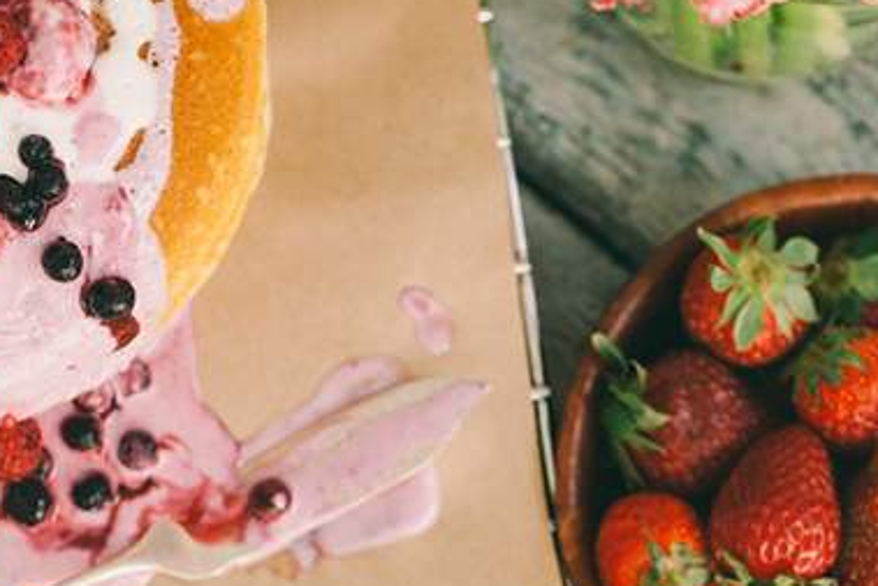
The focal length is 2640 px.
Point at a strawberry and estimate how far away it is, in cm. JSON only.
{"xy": [677, 418], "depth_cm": 68.5}
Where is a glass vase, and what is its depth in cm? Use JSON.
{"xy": [756, 38], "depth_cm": 70.9}
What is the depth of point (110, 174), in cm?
63.8
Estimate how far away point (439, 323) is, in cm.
70.0
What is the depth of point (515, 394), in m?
0.70
